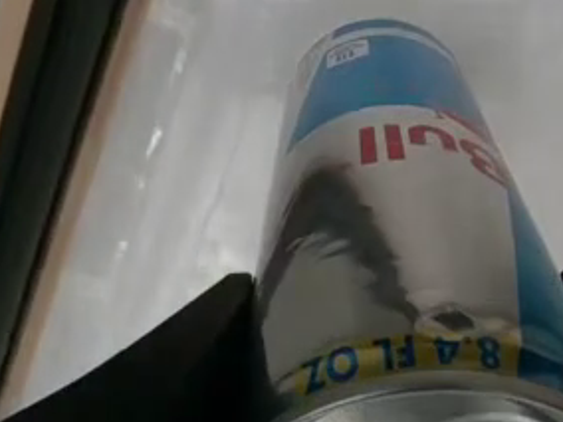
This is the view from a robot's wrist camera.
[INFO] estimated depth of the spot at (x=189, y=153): 21.4 centimeters
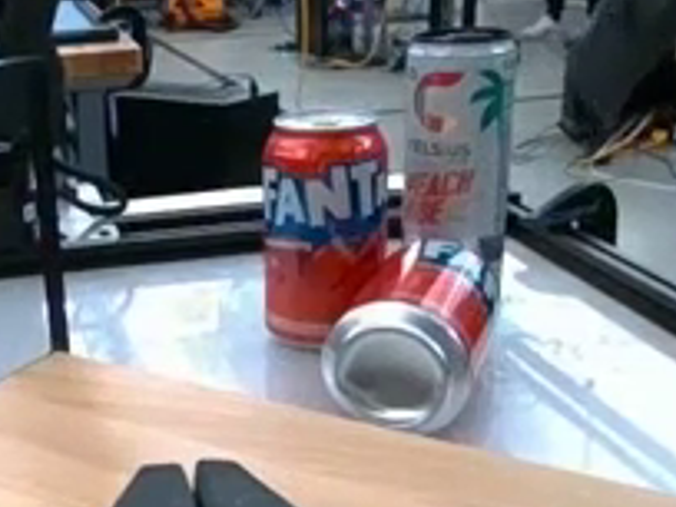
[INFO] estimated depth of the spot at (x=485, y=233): 59.8 centimeters
